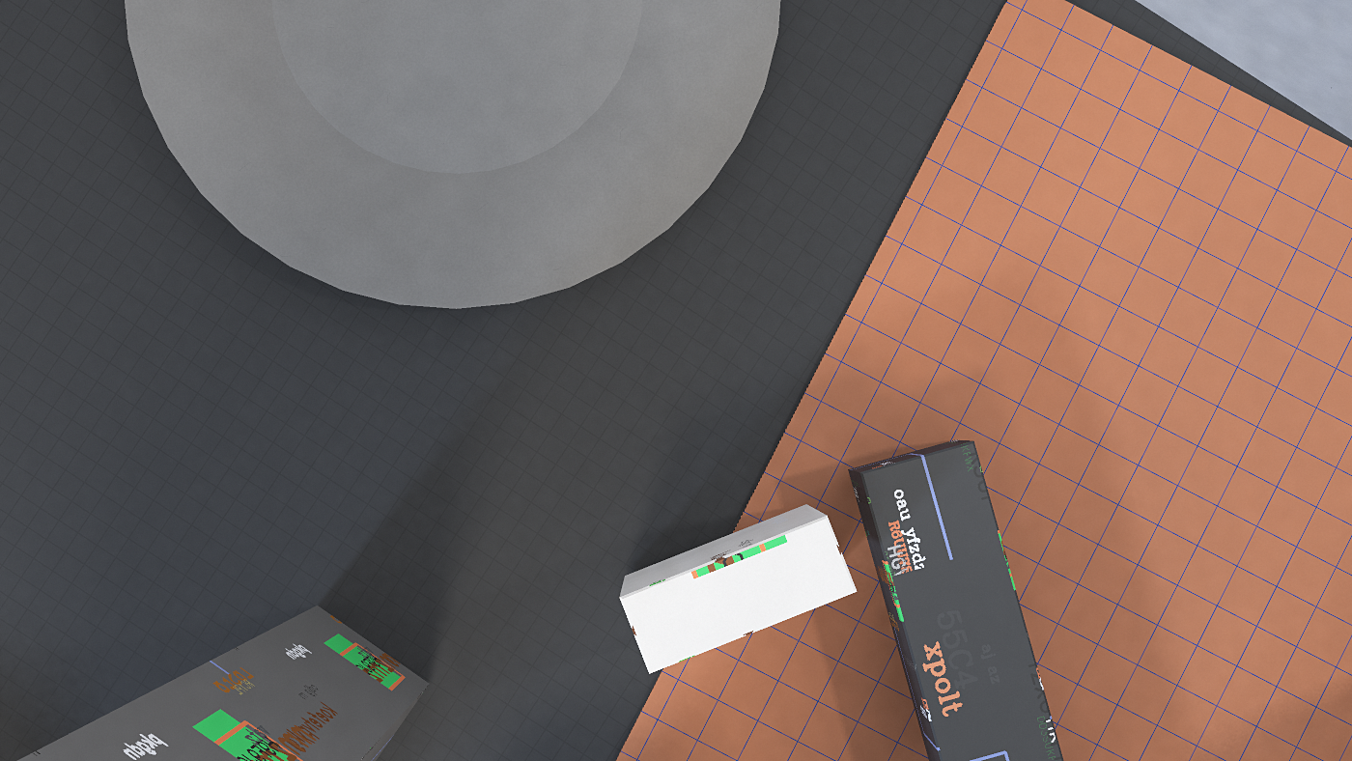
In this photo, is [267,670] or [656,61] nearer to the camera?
[267,670]

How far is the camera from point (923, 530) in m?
0.535

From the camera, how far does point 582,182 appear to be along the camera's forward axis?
0.567m

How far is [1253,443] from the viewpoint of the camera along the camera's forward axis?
57.4 cm

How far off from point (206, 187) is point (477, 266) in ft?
0.342

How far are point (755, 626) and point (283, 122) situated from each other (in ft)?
0.848

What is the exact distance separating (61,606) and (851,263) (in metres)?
0.325

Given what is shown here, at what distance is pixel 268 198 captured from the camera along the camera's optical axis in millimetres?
563

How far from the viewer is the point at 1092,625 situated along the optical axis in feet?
1.875

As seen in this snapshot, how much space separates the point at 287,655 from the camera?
19.23 inches

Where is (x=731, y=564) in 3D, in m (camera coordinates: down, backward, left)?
(0.060, -0.498, -0.018)

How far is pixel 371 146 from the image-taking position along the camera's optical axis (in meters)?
0.573

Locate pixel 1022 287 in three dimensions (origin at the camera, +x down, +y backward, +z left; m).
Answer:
(-0.035, -0.575, -0.131)

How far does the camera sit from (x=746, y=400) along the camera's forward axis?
575 millimetres

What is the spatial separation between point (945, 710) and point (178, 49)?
37.0cm

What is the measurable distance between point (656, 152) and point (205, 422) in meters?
0.199

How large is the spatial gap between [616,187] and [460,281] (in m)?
0.068

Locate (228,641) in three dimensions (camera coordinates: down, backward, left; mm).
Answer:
(98, -571, 169)

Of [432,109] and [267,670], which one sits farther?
[432,109]

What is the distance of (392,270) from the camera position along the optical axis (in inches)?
22.13

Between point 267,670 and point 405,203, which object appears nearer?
point 267,670
